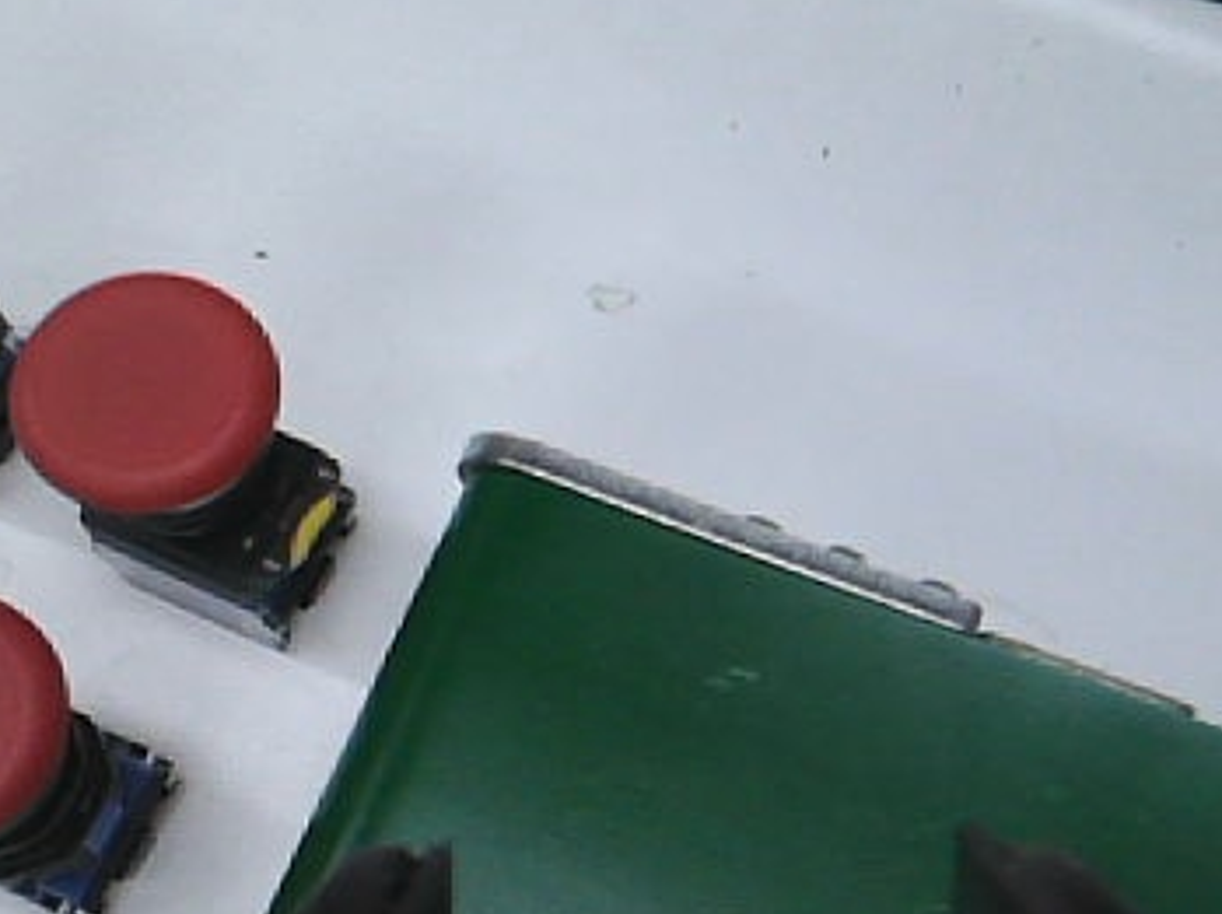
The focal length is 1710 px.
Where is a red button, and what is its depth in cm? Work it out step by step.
Pixel: (148, 379)
Opposite edges: (12, 393), (278, 393)
Apparent span = 278 − 12 = 266 px
Real span ≈ 3.7 cm
Distance = focal length × real span ÷ apparent span = 1710 × 3.7 ÷ 266 = 23.8 cm
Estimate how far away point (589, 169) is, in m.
0.349
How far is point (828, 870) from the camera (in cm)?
23.5
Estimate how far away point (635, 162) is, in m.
0.351
